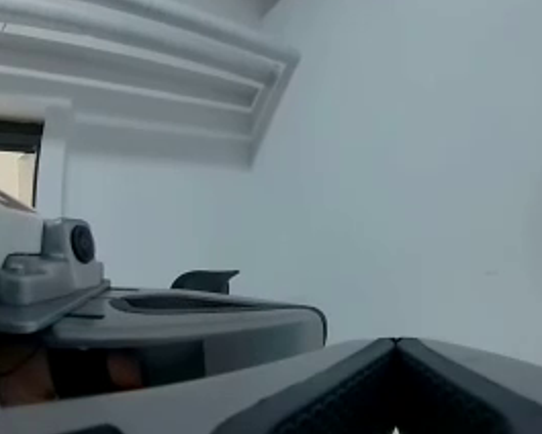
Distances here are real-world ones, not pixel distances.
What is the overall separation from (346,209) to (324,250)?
0.207m

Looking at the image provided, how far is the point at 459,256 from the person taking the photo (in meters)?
0.729

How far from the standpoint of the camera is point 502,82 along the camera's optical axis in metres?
0.587

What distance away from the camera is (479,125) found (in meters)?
0.654

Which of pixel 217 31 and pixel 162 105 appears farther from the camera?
pixel 162 105

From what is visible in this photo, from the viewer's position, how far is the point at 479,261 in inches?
26.55

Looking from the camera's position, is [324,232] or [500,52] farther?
[324,232]

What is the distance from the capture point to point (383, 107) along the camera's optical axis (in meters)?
0.946

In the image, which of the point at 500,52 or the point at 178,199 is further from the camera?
the point at 178,199

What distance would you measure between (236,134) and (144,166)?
50.8 cm

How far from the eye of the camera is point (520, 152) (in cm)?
56.2

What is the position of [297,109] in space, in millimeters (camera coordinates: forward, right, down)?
(1381, 101, -484)

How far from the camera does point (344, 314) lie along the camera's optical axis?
114.8cm

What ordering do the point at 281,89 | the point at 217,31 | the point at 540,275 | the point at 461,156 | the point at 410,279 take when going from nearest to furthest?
the point at 540,275 → the point at 461,156 → the point at 410,279 → the point at 217,31 → the point at 281,89

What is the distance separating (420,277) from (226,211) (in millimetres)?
1121

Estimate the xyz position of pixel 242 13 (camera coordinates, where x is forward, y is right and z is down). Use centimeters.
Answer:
(170.8, -25.0, -118.4)

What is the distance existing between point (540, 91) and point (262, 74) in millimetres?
1325

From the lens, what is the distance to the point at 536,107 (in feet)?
1.687

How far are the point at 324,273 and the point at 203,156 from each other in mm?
884

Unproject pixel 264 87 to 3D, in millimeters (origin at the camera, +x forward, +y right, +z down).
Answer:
(1623, -62, -681)

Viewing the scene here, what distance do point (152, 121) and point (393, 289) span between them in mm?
1344

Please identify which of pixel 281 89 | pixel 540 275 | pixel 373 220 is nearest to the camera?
pixel 540 275

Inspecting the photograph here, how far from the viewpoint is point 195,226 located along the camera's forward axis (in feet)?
5.401
